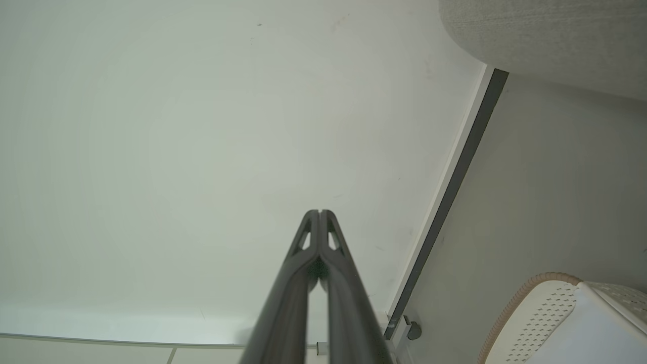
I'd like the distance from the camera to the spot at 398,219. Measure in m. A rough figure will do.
Maybe 0.80 meters.

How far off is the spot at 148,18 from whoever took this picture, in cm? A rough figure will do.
Roughly 48 centimeters.

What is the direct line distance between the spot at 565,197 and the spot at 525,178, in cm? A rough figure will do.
That's roughly 10 centimeters.

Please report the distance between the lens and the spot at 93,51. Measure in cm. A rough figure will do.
Roughly 50 centimeters.

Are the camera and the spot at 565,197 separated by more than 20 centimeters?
Yep.

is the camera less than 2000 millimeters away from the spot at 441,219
Yep.

